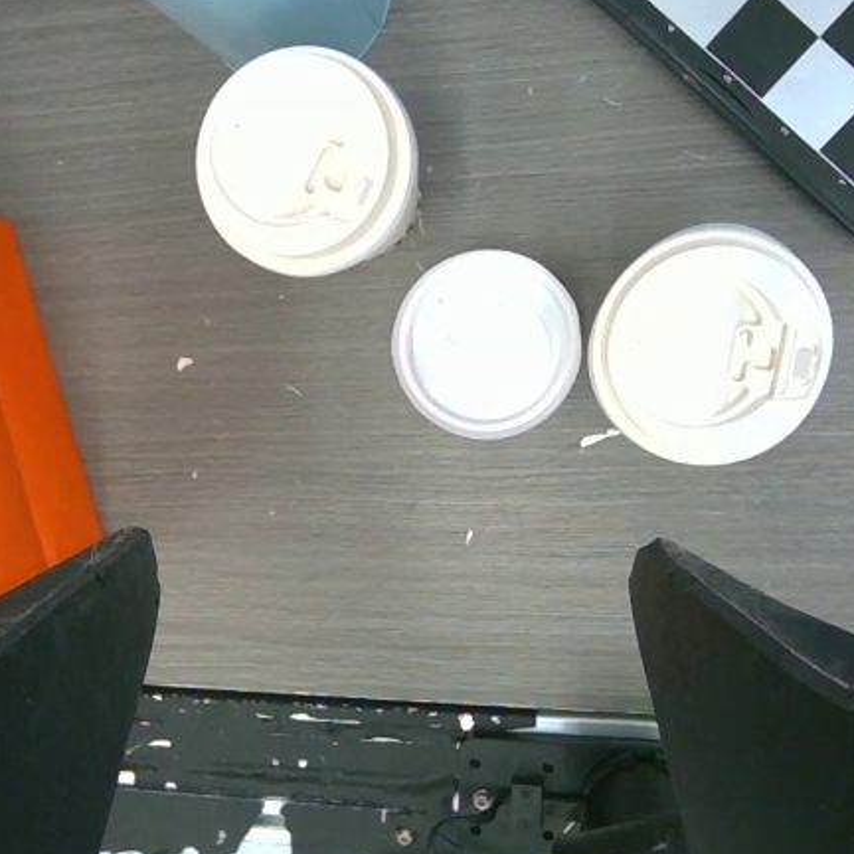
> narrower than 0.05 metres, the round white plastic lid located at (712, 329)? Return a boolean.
false
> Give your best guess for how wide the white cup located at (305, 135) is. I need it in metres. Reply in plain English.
Side to side, the width of the white cup located at (305, 135) is about 0.091 metres.
